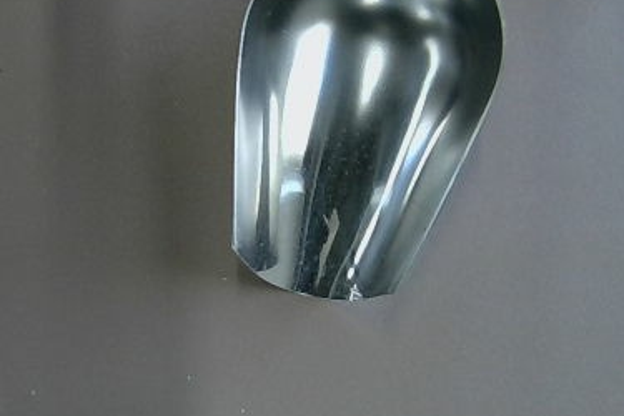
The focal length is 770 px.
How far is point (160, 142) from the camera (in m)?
0.327
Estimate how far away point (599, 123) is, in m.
0.318
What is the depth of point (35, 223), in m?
0.330
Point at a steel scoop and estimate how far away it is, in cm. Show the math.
Location: (370, 49)
Edge pixels: (242, 52), (493, 83)
Span in pixels = √((493 - 242)² + (83 - 52)²) = 253 px
True span ≈ 9.4 cm
Distance = focal length · true span / span in pixels = 770 · 9.4 / 253 = 28.6 cm
